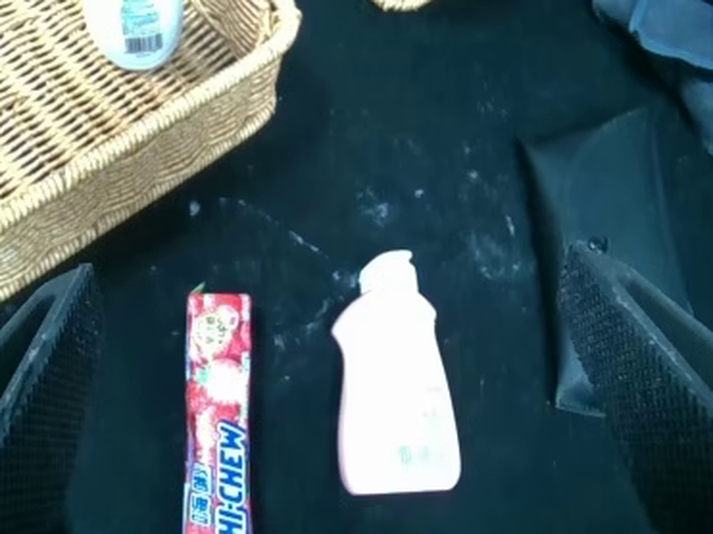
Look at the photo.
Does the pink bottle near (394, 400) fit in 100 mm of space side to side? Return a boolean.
True
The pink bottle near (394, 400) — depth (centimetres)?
28.0 cm.
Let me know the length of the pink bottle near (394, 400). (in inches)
4.5 in.
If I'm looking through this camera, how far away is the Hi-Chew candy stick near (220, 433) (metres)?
0.274 m.
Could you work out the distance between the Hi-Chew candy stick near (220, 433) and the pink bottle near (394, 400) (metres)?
0.080 m.
